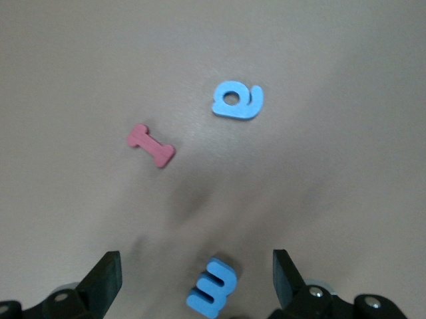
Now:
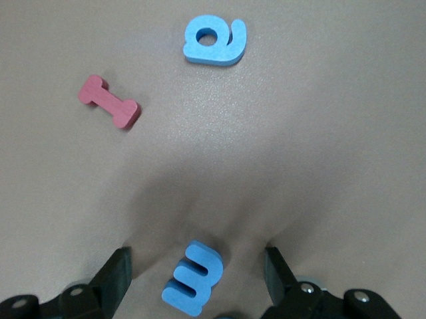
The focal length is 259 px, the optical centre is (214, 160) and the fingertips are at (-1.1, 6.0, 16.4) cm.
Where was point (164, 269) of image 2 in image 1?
[189, 280]
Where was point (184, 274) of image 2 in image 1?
[205, 285]
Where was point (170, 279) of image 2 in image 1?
[193, 288]
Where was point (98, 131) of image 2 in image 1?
[140, 167]
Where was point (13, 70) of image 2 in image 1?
[74, 116]
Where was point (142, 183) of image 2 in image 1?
[173, 210]
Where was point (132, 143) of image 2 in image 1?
[166, 178]
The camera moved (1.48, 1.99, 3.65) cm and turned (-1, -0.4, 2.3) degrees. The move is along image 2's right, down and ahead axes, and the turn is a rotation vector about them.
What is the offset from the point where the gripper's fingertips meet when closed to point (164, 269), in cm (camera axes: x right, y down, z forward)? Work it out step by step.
Match in image 1: (189, 280)
Lens distortion: small
With the camera's turn undone = (189, 280) rotated by (1, 0.4, -2.3) degrees = (196, 275)
Shift in x = 196 - 164 = 32 px
Pixels from centre = 196 - 214 = -18 px
Depth = (focal length * move right - pixels from centre * move ahead) / shift = (259 * 1.48 - (-18) * 3.65) / 32 = (383.32 - (-65.7)) / 32 = 449.02 / 32 = 14.0 cm
Right of the camera = (x - centre x) * depth / focal length = (164 - 214) * 14.0 / 259 = -2.7 cm
Down from the camera = (y - centre y) * depth / focal length = (269 - 160) * 14.0 / 259 = 5.9 cm
Offset = (right, down, depth) - fingertips = (-2.7, 5.9, 14.0) - (-1.1, 6.0, 16.4) = (-1.6, -0.1, -2.4) cm
Between the fingers? yes
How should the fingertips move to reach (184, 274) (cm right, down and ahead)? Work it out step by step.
Match in image 1: (205, 285)
Lens distortion: small
With the camera's turn undone = (205, 285) rotated by (1, 0.4, -2.3) degrees = (212, 280)
Shift in x = 212 - 184 = 28 px
Pixels from centre = 212 - 214 = -2 px
Depth = (focal length * move right - pixels from centre * move ahead) / shift = (259 * 1.48 - (-2) * 3.65) / 28 = (383.32 - (-7.3)) / 28 = 390.62 / 28 = 14.0 cm
Right of the camera = (x - centre x) * depth / focal length = (184 - 214) * 14.0 / 259 = -1.6 cm
Down from the camera = (y - centre y) * depth / focal length = (274 - 160) * 14.0 / 259 = 6.2 cm
Offset = (right, down, depth) - fingertips = (-1.6, 6.2, 14.0) - (-1.1, 6.0, 16.4) = (-0.5, 0.2, -2.4) cm
Between the fingers? yes
